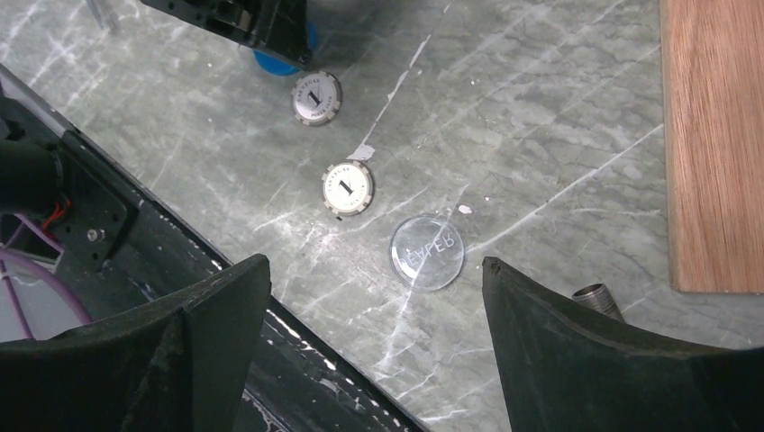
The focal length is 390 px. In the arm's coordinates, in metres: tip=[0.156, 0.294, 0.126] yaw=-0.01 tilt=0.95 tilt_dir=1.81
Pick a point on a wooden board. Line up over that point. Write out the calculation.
Wooden board: pixel (712, 29)
Going straight down, the gripper lands at: (437, 248)
Gap right in the picture: about 0.149 m
Gap up in the picture: about 0.117 m
Picture right, in the arm's axes = (cos(yaw), sin(yaw)) = (cos(-0.01), sin(-0.01)) = (1.000, -0.010)
Picture up, in the arm's axes = (-sin(yaw), cos(yaw)) = (0.010, 1.000)
Move = gap right * picture right + gap up * picture up = 0.149 * (1.000, -0.010) + 0.117 * (0.010, 1.000) = (0.150, 0.116) m
Target = tip + move = (0.156, 0.294) + (0.150, 0.116) = (0.306, 0.410) m
Distance to move = sqrt(0.150^2 + 0.116^2) = 0.190 m
Lined up before moving (within 0.02 m)? 0.190 >= 0.02, so no
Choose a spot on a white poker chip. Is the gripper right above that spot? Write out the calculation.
White poker chip: pixel (316, 92)
Going straight down, the gripper lands at: (437, 248)
Gap right in the picture: about -0.087 m
Gap up in the picture: about 0.111 m
Picture right, in the arm's axes = (cos(yaw), sin(yaw)) = (cos(-0.01), sin(-0.01)) = (1.000, -0.010)
Picture up, in the arm's axes = (-sin(yaw), cos(yaw)) = (0.010, 1.000)
Move = gap right * picture right + gap up * picture up = -0.087 * (1.000, -0.010) + 0.111 * (0.010, 1.000) = (-0.086, 0.112) m
Target = tip + move = (0.156, 0.294) + (-0.086, 0.112) = (0.070, 0.406) m
Distance to move = sqrt((-0.086)^2 + 0.112^2) = 0.141 m
Lined up (within 0.02 m)? 0.141 >= 0.02, so no
